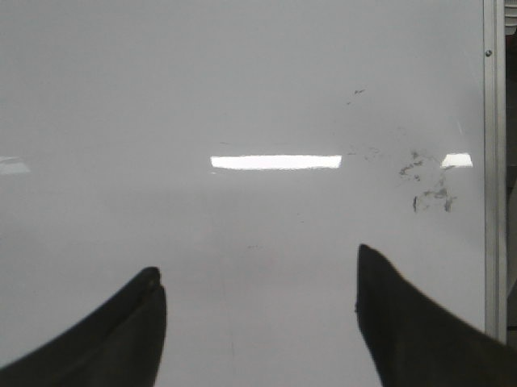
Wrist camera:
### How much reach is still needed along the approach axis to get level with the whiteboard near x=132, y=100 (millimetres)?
279 mm.

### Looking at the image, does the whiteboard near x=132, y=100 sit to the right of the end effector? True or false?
False.

